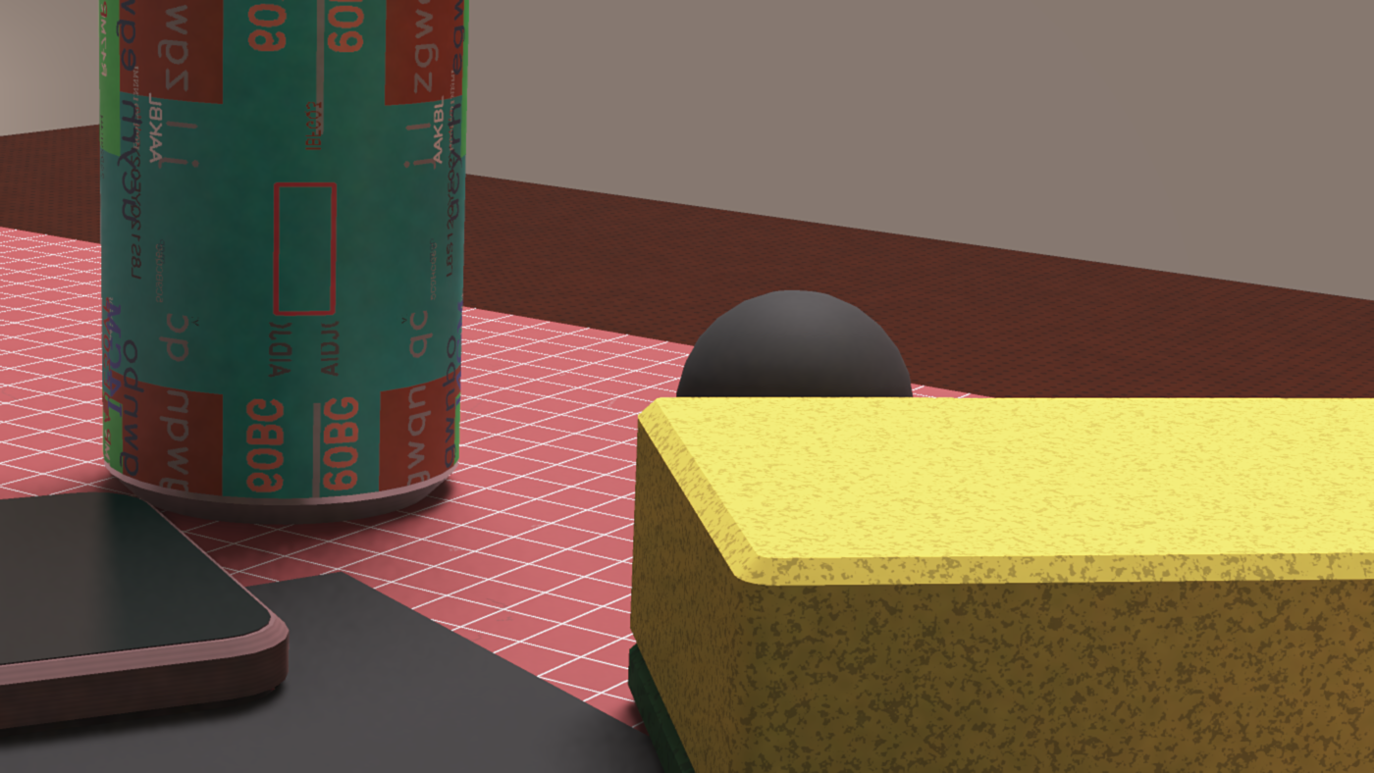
Along the viewing direction, how far away is the surface at column 183, row 702? In cm, please. No need to be exact.

29cm.

Of the surface at column 673, row 684 and the surface at column 492, row 504, which sits deeper in the scene?

The surface at column 492, row 504.

Can you tell how far the surface at column 733, row 535 is from the camera? In cm, please. No need to be exact.

25cm.

The surface at column 540, row 381 and the surface at column 673, row 684: distance? In cm, please. No need to be exact.

20cm.

